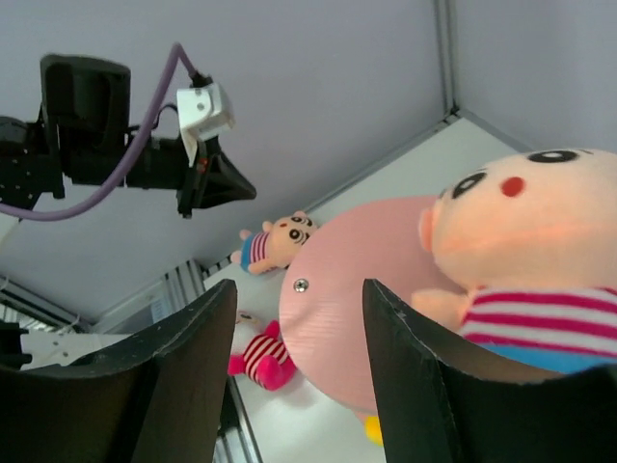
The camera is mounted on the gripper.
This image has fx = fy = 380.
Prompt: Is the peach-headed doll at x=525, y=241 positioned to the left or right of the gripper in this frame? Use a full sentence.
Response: The lateral correction needed for the peach-headed doll at x=525, y=241 is to the right.

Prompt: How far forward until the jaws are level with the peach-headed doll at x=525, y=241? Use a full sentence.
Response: Along the tool axis, the peach-headed doll at x=525, y=241 sits beyond the tool tip by 0.034 meters.

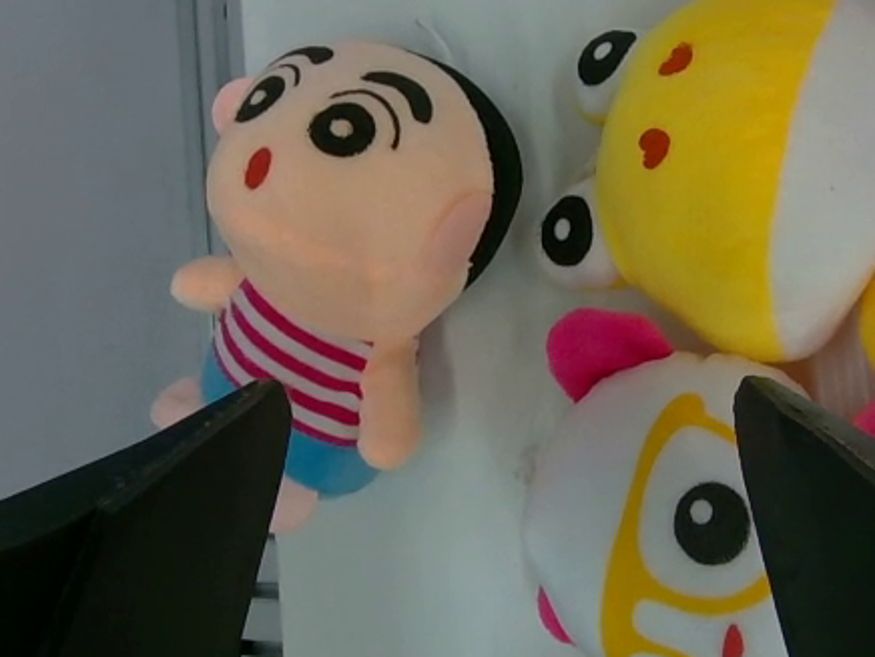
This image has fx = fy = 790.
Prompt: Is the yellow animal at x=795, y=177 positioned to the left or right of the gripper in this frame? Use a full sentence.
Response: The lateral correction needed for the yellow animal at x=795, y=177 is to the right.

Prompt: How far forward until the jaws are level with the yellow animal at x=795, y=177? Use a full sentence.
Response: Along the tool axis, the yellow animal at x=795, y=177 sits beyond the tool tip by 0.076 meters.

